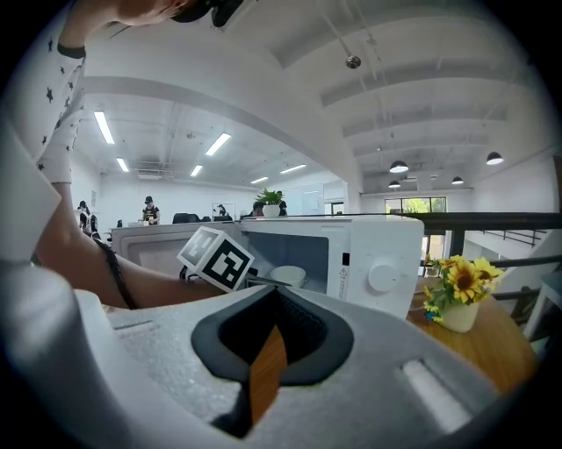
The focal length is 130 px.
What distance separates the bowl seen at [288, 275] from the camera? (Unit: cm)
About 36.9cm.

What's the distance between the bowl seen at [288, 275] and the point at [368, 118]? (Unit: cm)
About 445.3cm.

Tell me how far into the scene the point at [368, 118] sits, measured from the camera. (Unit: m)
About 2.683m.

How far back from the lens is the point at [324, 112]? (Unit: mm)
About 2562mm.

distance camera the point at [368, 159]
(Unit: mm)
About 4223mm.

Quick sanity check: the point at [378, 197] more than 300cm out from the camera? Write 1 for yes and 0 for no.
1

